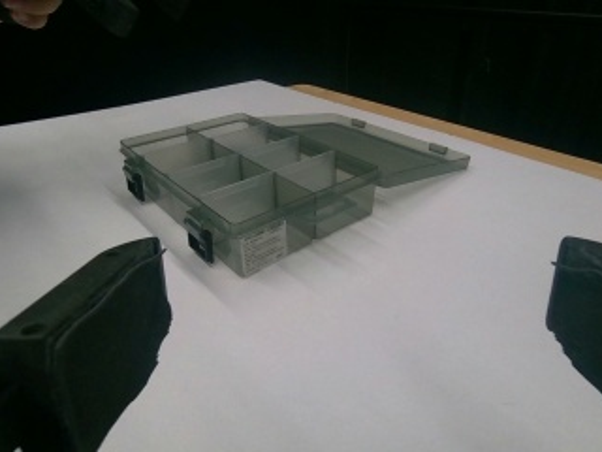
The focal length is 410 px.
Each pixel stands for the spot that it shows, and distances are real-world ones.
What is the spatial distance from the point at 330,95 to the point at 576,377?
56.0cm

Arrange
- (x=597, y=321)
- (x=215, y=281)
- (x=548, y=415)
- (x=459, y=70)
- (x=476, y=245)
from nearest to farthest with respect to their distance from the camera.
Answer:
1. (x=597, y=321)
2. (x=548, y=415)
3. (x=215, y=281)
4. (x=476, y=245)
5. (x=459, y=70)

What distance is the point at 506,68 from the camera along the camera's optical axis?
1.528 metres

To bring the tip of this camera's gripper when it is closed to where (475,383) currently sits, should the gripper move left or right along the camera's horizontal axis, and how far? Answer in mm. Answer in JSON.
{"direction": "right", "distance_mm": 70}

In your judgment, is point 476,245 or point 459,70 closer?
point 476,245

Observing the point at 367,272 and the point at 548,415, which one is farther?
the point at 367,272

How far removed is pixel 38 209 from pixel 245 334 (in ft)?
0.753

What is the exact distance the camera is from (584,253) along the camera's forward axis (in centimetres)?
7.5

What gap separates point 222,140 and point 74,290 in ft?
1.077

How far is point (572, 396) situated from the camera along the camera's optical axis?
0.184m

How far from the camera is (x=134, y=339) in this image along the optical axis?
0.246 feet

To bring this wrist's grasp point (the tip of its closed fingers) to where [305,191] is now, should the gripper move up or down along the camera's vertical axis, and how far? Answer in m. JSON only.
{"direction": "up", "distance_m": 0.031}

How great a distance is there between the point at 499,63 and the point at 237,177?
5.050 ft

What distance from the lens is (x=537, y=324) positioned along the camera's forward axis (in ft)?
0.734

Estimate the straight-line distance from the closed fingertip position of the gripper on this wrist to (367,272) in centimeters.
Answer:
16.0

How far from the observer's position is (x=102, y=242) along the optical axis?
302 millimetres

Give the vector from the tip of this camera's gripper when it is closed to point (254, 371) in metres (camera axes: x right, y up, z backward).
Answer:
(-0.036, -0.065, -0.090)

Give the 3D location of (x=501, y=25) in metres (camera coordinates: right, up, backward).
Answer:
(0.522, 0.523, -1.036)

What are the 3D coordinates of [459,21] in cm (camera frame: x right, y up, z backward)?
(44.2, 56.7, -111.0)

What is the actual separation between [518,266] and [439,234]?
2.31 inches

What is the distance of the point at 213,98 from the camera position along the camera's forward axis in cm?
62.3

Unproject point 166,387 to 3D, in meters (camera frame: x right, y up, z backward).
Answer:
(-0.063, -0.076, -0.196)

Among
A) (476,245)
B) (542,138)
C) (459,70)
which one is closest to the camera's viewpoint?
(476,245)

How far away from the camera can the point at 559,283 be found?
0.265 ft

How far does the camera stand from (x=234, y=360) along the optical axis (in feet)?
0.684

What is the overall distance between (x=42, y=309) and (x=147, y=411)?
0.145 m

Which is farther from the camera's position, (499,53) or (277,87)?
(499,53)
